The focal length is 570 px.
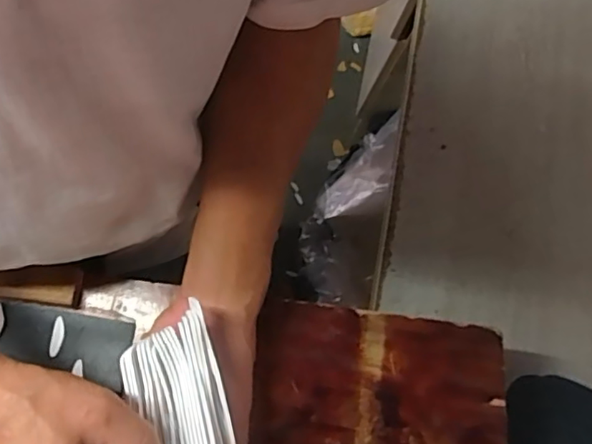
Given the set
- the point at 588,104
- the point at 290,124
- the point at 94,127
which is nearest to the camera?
the point at 94,127

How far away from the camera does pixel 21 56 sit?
23.9cm

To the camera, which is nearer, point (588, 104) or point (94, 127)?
point (94, 127)

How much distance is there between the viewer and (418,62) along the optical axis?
0.73 meters

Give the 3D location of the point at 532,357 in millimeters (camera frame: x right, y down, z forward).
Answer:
(246, 139, 658)

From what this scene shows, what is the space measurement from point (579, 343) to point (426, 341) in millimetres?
238

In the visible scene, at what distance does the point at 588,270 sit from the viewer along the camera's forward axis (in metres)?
0.69

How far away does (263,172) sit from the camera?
40.7 centimetres

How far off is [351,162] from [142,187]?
0.78 m

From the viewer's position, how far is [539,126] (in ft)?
2.36

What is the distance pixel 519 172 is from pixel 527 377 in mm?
230

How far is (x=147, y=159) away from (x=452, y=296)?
422mm

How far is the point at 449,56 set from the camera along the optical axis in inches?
28.74

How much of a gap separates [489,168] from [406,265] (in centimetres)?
15.9

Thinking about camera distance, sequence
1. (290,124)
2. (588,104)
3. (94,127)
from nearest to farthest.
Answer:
1. (94,127)
2. (290,124)
3. (588,104)

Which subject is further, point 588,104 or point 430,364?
point 588,104

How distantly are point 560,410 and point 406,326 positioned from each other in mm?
238

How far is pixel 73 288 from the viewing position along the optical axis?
0.48 m

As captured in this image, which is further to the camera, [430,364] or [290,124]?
[430,364]

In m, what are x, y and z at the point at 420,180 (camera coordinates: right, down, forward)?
(0.143, -0.052, 0.690)

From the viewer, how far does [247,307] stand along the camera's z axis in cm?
43.2

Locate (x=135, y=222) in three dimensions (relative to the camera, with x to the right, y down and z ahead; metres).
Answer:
(-0.120, -0.001, 0.414)

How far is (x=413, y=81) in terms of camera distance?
0.72 m
